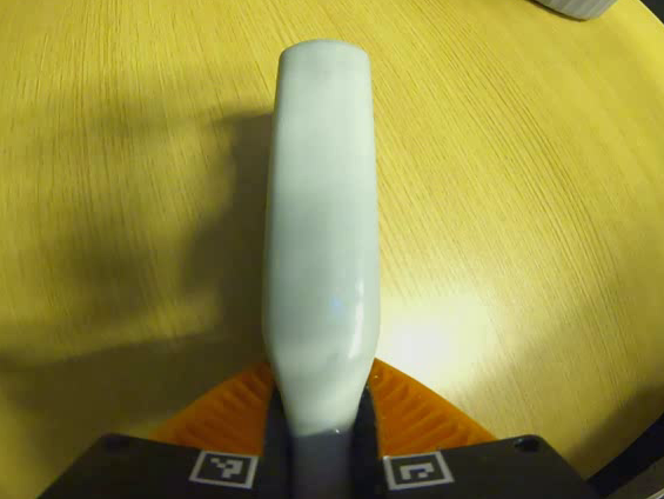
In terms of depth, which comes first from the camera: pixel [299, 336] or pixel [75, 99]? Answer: Pixel [299, 336].
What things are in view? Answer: A long pale object held by a gripper with orange fingers and black-and-white markers, a wooden table, and part of a pale object at the top edge.
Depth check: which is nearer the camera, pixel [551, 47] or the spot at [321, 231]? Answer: The spot at [321, 231].
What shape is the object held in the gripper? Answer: Long and narrow, tapering near the gripper.
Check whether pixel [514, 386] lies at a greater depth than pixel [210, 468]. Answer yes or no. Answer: Yes.
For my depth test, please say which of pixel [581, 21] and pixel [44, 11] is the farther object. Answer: Pixel [581, 21].
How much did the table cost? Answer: The photo can't show what the table cost.
